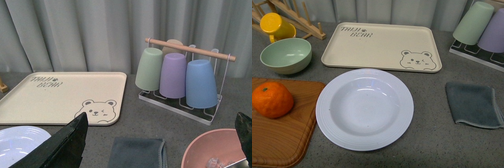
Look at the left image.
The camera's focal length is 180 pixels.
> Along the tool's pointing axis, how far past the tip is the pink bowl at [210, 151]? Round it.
0.15 m.
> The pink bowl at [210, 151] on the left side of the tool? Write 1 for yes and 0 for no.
0
